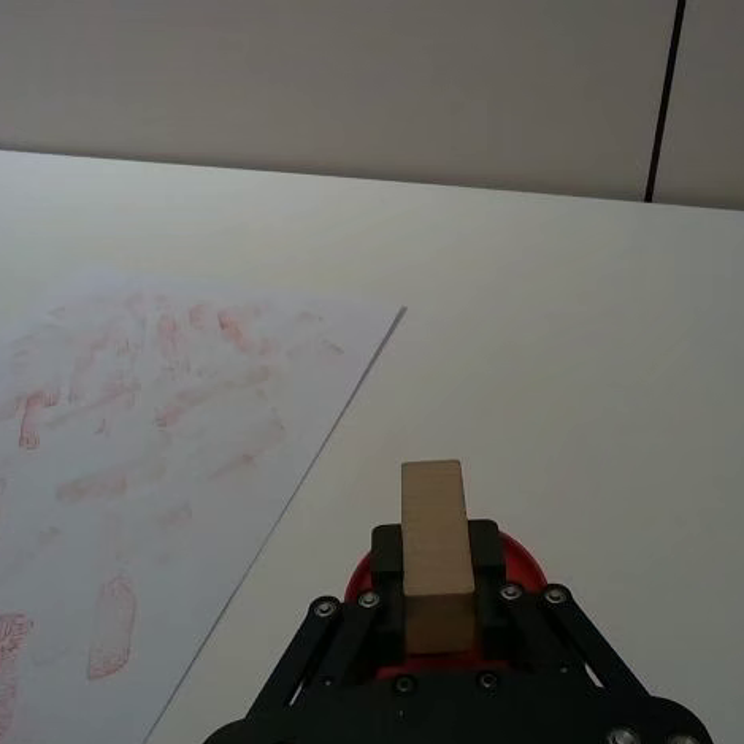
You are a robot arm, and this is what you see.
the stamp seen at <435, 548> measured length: 53 millimetres
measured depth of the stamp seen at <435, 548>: 166 millimetres
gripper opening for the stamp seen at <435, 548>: 18 millimetres
